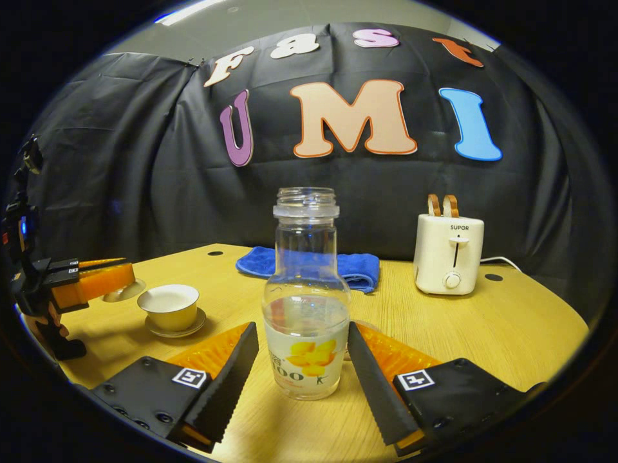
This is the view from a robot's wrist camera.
Depth check: is the white toaster @ (449,254) in front of the point at (293,141) from the camera's point of view? -> Yep
Depth check: is the point at (159,249) in front of the point at (368,269) from the camera's point of view? -> Nope
Depth check: is the point at (214,148) in front of the point at (458,341) from the camera's point of view? -> Nope
Compute the depth of the point at (293,325) in camera coordinates. (Unit: cm) Digits only. -> 10.3
Give me the depth of the point at (295,292). (Unit: cm) Digits only. -> 10.8
